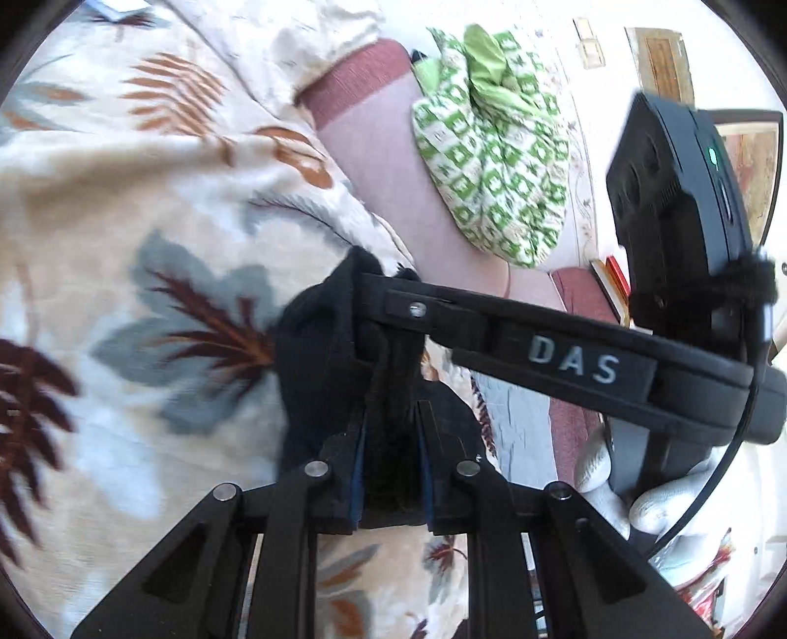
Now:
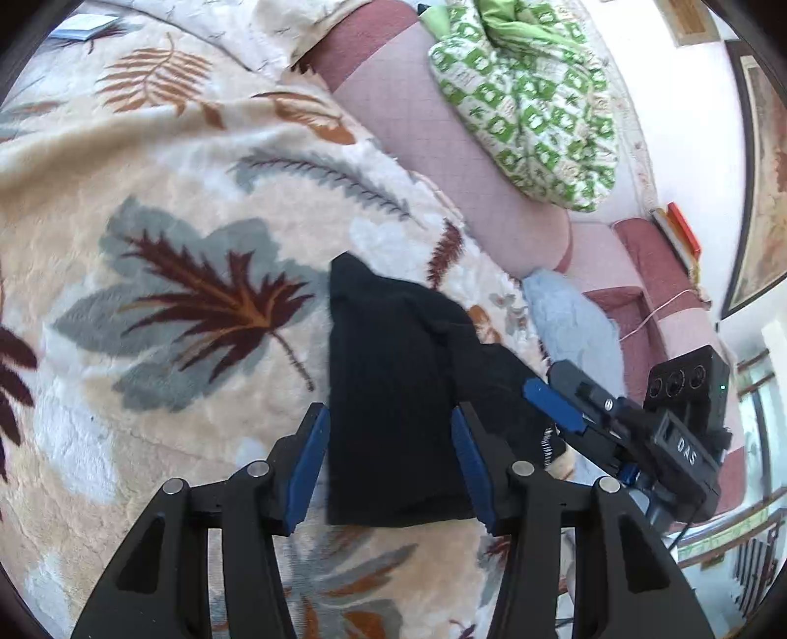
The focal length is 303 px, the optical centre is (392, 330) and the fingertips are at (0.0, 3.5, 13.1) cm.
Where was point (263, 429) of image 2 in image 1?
[271, 452]
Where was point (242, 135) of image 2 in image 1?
[248, 176]
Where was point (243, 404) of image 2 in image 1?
[257, 430]
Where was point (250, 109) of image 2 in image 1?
[256, 149]
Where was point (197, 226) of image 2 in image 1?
[213, 267]
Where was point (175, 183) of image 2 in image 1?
[195, 220]
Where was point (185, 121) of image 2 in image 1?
[203, 154]
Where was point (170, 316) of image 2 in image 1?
[195, 351]
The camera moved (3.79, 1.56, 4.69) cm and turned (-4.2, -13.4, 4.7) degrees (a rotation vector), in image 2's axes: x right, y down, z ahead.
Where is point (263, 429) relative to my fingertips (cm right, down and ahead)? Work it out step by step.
Match in image 1: (271, 452)
Lens distortion: large, but it has little effect on this depth
Corrected for the turn = (271, 452) rotated by (4.2, 13.4, -4.7) degrees = (358, 427)
Parallax in x = 358 − 263 = 95 px
Pixels from centre = 358 − 392 = -34 px
Depth = (focal length × move right − pixels from centre × move ahead) ÷ parallax = (303 × 3.79 − (-34) × 4.69) ÷ 95 = (1148.37 − (-159.46)) ÷ 95 = 1307.83 ÷ 95 = 13.8 cm
Right of the camera ≈ -6.5 cm
Down from the camera ≈ 5.0 cm
From the fingertips = (right, down, depth) − fingertips = (-6.5, 5.0, 13.8) − (0.0, 3.5, 13.1) = (-6.5, 1.5, 0.7) cm
Between the fingers? no
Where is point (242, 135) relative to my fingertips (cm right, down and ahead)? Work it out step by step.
Match in image 1: (248, 176)
Lens distortion: too large to triangulate
Depth by eye ≈ 18.7 cm
Right of the camera ≈ -12.2 cm
Down from the camera ≈ -15.9 cm
From the fingertips = (right, down, depth) − fingertips = (-12.2, -15.9, 18.7) − (0.0, 3.5, 13.1) = (-12.2, -19.4, 5.6) cm
Between the fingers? no
